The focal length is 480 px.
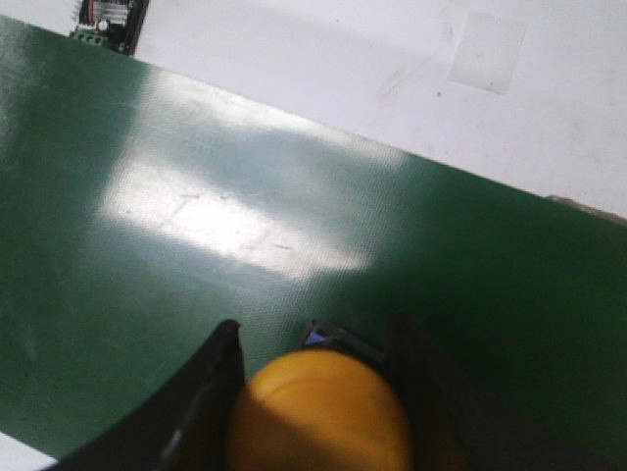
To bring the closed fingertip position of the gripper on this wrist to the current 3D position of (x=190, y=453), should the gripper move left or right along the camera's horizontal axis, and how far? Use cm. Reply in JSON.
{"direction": "left", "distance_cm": 2.0}

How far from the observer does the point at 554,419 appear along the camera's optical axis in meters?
0.16

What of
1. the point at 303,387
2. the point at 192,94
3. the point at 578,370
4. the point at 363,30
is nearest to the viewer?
the point at 303,387

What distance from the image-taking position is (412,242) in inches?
6.70

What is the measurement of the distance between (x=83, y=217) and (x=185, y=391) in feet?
0.40

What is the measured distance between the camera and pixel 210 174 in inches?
7.08

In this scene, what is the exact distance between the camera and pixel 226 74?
26.3cm

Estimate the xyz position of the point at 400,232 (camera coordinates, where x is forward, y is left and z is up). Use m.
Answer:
(0.171, -0.032, -0.003)

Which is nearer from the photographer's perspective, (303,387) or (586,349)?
(303,387)

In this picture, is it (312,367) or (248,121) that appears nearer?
(312,367)

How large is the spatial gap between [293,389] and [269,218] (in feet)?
0.29

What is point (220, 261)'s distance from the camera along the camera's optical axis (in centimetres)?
17.5

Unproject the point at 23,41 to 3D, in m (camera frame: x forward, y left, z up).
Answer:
(0.194, 0.115, 0.073)

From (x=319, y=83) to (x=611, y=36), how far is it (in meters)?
0.15

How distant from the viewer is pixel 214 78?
0.26 m

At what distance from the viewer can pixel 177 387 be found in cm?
8.4

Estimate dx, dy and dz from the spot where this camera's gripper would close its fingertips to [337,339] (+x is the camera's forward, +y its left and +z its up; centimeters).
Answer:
(4.9, -0.6, -0.7)

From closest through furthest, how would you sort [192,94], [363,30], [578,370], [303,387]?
[303,387] < [578,370] < [192,94] < [363,30]

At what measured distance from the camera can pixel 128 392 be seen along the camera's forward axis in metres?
0.17

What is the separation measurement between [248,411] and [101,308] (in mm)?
105

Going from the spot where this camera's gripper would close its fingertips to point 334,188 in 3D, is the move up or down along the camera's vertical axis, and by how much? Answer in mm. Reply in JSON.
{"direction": "up", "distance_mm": 45}

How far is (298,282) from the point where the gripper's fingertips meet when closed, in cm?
5.7

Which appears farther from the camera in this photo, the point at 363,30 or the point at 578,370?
the point at 363,30

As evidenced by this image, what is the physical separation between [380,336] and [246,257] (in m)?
0.06

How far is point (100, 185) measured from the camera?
0.601ft

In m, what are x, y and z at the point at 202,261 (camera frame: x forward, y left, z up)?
(0.176, 0.039, -0.014)

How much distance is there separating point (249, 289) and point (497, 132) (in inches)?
6.05
